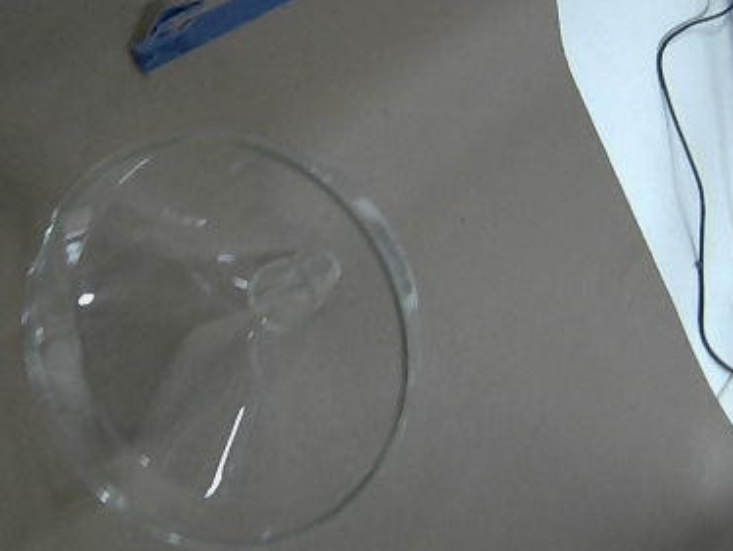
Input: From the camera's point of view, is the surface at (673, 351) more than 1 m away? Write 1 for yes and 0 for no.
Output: 0
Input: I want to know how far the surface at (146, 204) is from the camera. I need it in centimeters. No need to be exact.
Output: ~30 cm
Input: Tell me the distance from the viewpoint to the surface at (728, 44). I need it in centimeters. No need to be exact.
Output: ~84 cm
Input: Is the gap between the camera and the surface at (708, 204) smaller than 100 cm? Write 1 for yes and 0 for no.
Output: 1
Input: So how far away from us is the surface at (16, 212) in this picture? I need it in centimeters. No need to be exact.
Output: ~27 cm
